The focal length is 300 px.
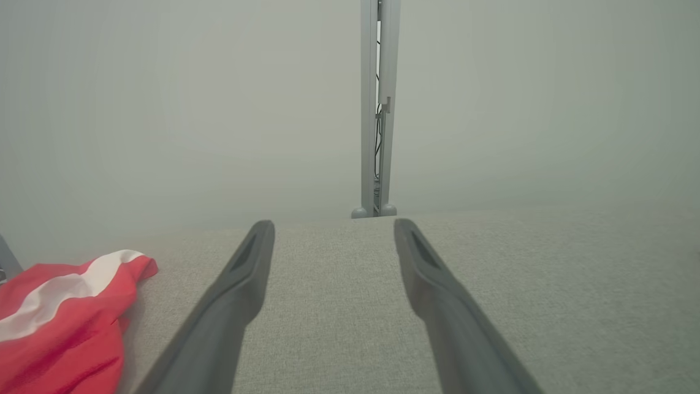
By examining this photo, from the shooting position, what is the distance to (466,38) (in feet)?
2.035

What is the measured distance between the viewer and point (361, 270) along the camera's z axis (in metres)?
0.336

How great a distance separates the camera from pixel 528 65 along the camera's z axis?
64.9cm

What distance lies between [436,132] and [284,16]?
39.6 centimetres

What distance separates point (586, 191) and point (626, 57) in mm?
321

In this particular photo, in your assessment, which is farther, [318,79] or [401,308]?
[318,79]

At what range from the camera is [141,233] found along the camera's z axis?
73.2cm

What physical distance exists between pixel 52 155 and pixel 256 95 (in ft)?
1.600

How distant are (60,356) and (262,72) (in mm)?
545

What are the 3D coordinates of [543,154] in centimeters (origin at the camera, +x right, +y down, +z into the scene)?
(46.9, -10.2, 73.8)

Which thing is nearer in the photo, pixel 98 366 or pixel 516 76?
pixel 98 366

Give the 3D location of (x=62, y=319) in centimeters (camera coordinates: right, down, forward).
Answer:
(-23.6, 10.1, 22.6)

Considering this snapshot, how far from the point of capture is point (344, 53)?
1.982 ft

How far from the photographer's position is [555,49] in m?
0.638

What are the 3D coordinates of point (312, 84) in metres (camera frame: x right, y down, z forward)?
(-0.077, -0.230, 0.623)

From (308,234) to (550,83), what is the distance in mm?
631

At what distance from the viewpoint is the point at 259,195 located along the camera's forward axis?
718 millimetres

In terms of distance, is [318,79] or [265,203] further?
[265,203]

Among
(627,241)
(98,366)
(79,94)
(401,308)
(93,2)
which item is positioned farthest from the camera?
(79,94)

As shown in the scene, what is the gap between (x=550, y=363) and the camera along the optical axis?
227 mm

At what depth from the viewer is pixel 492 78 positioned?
0.657m

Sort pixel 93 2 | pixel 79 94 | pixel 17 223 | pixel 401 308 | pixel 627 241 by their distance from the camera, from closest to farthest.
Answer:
pixel 401 308, pixel 627 241, pixel 93 2, pixel 79 94, pixel 17 223

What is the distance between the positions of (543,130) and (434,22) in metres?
0.358
